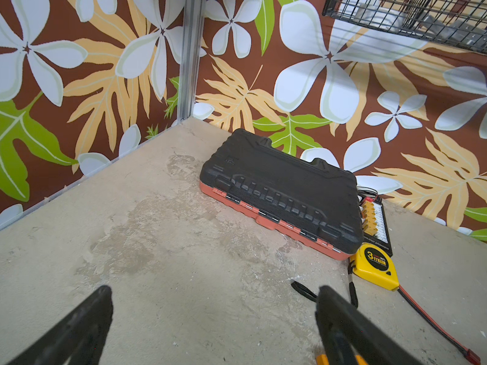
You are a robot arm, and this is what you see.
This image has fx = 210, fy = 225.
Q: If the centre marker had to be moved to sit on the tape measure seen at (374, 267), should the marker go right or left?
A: right
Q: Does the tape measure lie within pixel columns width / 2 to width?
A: yes
